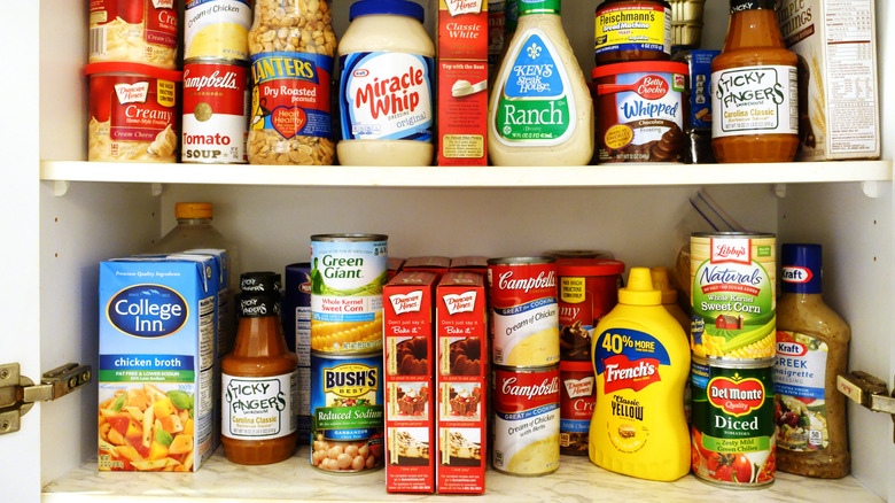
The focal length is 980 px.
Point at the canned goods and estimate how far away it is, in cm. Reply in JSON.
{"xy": [733, 423], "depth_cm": 84.3}
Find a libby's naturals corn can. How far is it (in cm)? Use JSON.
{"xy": [733, 294], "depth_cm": 84.1}
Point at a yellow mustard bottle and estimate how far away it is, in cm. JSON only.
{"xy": [639, 387], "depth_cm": 86.9}
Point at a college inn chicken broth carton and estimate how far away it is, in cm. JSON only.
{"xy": [158, 363], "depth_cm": 87.5}
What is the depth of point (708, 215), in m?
1.001
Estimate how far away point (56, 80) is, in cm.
83.8
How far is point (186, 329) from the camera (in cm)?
87.3
